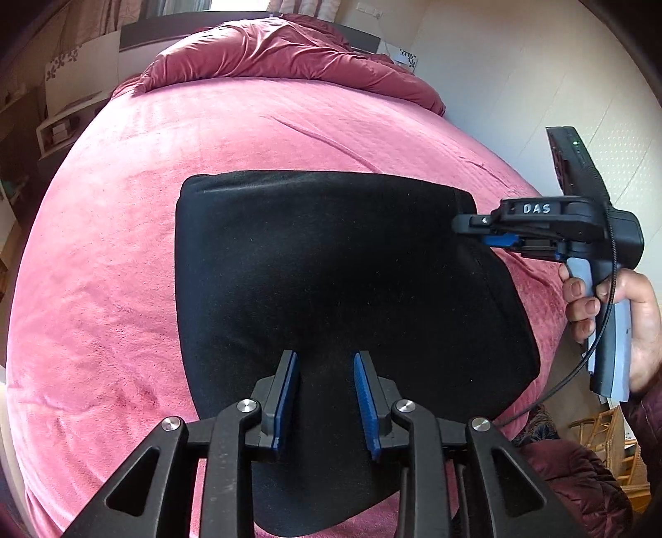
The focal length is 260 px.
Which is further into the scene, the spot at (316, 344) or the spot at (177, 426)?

spot at (316, 344)

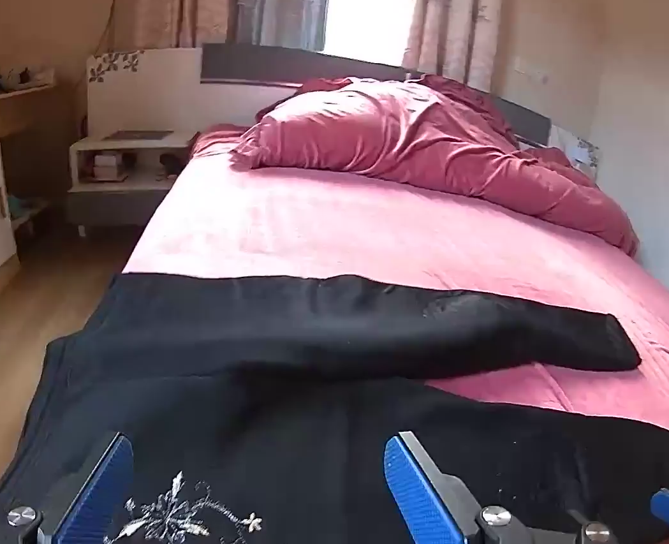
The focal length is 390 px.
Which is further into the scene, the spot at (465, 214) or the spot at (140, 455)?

spot at (465, 214)

